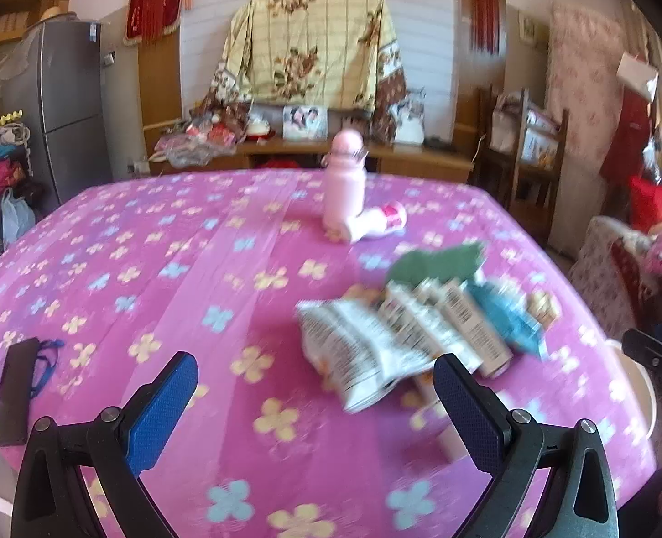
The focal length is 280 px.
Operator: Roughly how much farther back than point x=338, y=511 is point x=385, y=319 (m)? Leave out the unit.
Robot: 0.121
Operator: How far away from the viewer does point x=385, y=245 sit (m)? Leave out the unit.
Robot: 0.448
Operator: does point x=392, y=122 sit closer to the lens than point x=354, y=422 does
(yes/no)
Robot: No.
